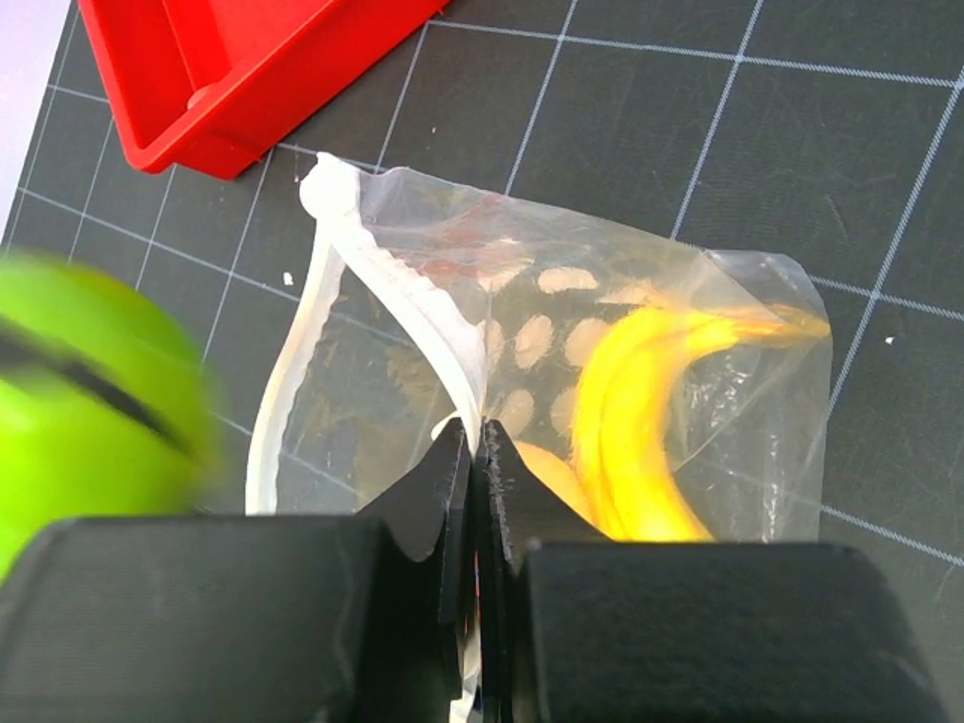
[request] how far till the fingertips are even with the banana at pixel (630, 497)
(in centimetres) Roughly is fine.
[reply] Approximately 5 cm
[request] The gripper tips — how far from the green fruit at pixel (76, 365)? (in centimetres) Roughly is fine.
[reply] Approximately 9 cm
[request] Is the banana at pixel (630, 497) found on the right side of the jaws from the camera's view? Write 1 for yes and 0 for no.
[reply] 1
